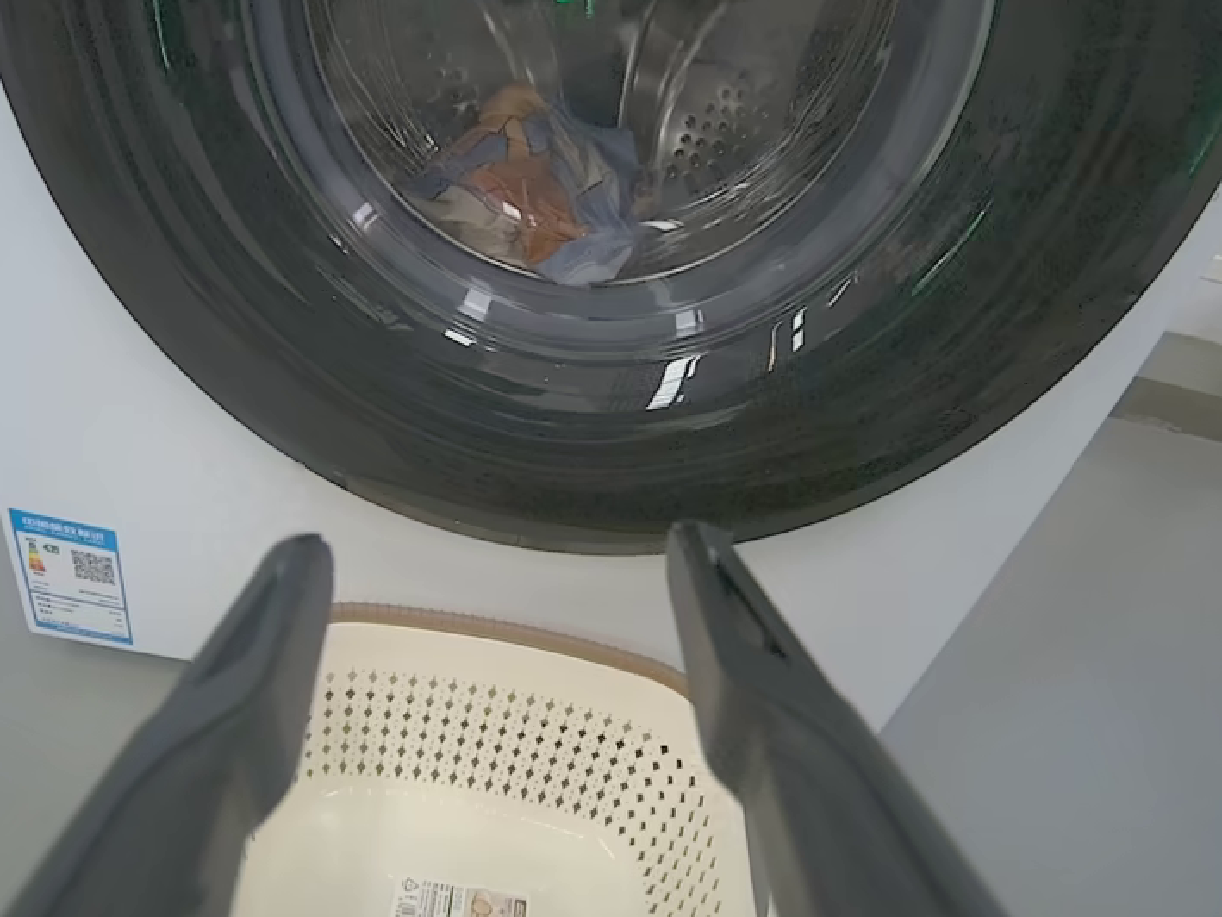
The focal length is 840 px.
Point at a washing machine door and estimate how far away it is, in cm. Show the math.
Position in the image: (112, 233)
Edge pixels: (42, 177), (1221, 177)
Size in the image = 1221 − 42 = 1179 px
Physical size ≈ 47.0 cm
Distance from the camera = focal length × physical size / size in the image = 840 × 47.0 / 1179 = 33.5 cm
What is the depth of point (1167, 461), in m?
1.161
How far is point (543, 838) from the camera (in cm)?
53.0
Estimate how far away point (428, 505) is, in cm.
43.0
